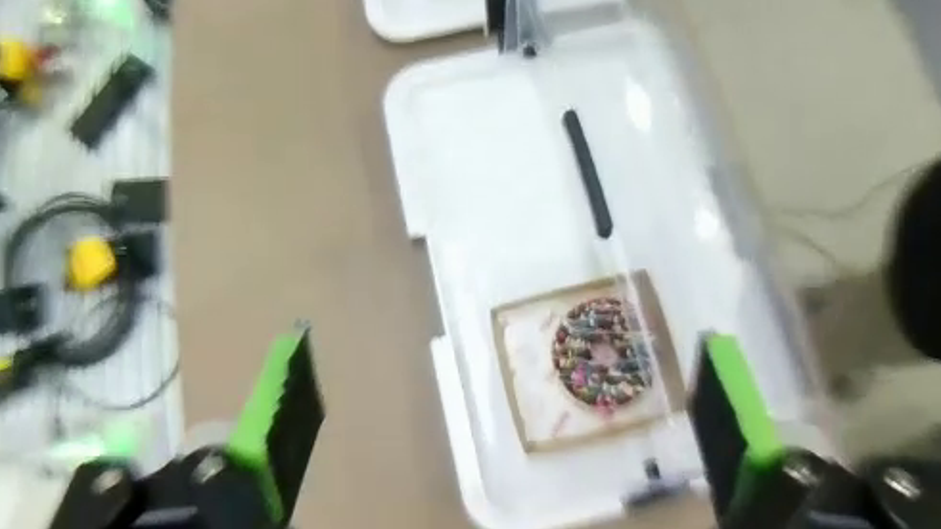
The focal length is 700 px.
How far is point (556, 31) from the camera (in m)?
0.711
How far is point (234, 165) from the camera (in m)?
0.708
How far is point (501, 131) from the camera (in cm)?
69.3
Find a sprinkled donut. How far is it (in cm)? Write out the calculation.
Location: (602, 355)
Opposite edges: (580, 302), (619, 407)
Size in the image = sqrt((619 - 580)**2 + (407 - 302)**2) = 112 px
True size ~ 9.6 cm
Distance = focal length * true size / size in the image = 700 * 9.6 / 112 = 60.0 cm
